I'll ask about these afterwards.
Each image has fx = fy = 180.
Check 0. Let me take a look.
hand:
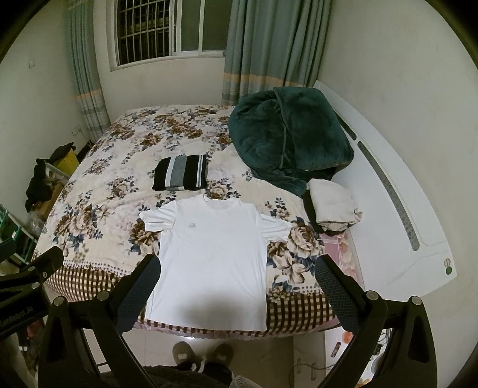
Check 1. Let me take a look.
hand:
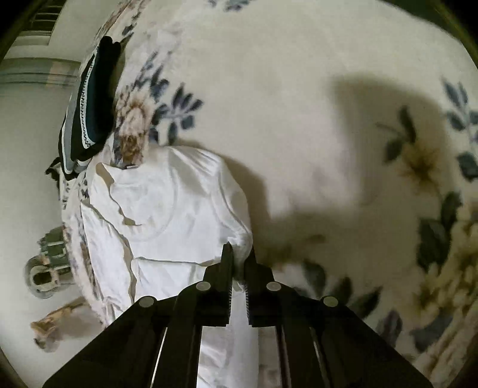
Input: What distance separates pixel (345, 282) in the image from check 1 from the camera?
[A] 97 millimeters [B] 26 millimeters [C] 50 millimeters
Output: [A] 97 millimeters
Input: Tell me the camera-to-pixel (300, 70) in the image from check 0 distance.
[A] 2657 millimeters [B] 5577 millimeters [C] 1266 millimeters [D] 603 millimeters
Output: [C] 1266 millimeters
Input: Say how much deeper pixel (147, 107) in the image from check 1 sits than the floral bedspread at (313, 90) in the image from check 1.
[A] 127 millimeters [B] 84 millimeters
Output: [B] 84 millimeters
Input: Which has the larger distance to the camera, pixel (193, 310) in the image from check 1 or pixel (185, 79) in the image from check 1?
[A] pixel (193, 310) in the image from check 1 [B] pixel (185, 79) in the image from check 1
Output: [B] pixel (185, 79) in the image from check 1
